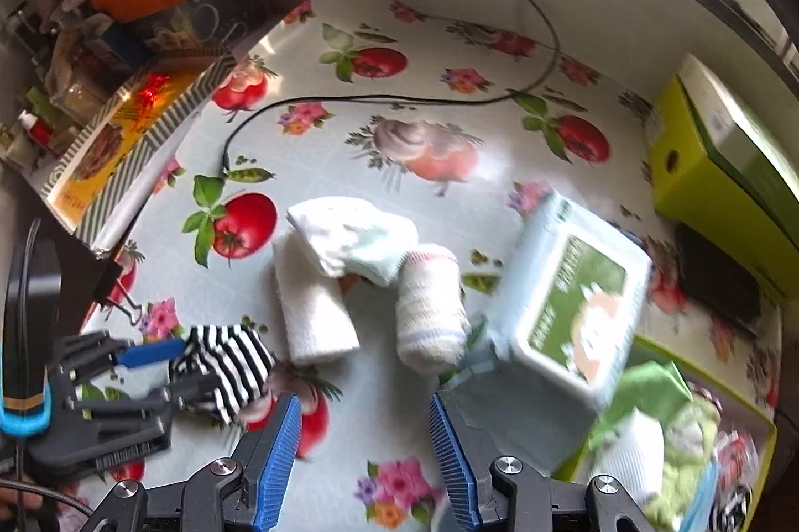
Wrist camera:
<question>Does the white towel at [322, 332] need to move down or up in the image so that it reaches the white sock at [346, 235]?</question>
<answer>up</answer>
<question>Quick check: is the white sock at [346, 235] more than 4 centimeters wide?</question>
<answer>yes</answer>
